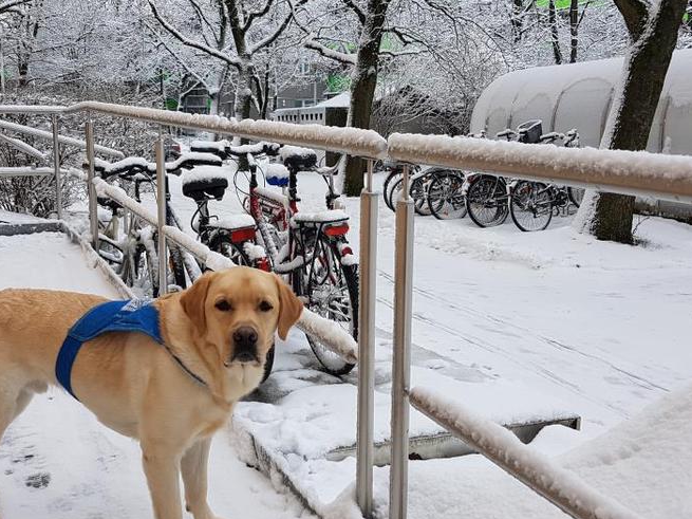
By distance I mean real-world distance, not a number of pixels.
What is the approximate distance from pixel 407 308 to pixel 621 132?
1105 cm

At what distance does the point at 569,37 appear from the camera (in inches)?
1087

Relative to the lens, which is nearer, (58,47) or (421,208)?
(421,208)

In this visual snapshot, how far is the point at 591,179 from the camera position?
1.34 meters

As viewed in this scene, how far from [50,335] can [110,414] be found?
0.90 ft

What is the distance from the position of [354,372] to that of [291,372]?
15.4 inches

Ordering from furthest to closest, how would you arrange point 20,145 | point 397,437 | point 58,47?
point 58,47, point 20,145, point 397,437

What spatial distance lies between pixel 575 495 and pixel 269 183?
16.1ft

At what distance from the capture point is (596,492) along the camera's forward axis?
4.61 ft

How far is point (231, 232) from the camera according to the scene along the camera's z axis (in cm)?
522

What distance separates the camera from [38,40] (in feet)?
107

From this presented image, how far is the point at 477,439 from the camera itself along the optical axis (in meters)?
1.71

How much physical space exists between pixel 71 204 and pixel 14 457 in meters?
10.0

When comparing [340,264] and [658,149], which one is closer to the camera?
[340,264]

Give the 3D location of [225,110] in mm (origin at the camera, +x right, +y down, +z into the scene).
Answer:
(-6320, -7815, 44436)

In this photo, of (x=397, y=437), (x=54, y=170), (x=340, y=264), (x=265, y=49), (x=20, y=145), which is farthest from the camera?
(x=265, y=49)

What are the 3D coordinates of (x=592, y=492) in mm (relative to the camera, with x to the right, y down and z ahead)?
(404, 381, 1404)

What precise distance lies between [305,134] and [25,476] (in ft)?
4.71

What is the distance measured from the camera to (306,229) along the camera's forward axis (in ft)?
17.2

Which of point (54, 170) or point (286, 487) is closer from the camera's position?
point (286, 487)

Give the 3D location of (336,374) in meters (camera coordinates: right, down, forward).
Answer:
(-0.06, 0.71, 5.24)

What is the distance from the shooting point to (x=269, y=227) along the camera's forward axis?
5987mm

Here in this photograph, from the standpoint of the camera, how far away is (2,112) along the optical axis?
291 inches
